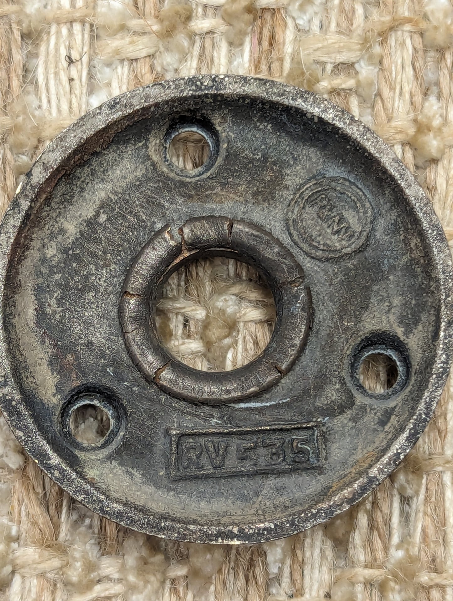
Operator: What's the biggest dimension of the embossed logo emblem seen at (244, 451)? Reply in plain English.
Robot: 0.018 meters.
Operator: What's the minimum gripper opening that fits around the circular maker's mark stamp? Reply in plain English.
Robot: I'd estimate 0.010 meters.
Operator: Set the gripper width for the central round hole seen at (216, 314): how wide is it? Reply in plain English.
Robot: Probably around 0.015 meters.
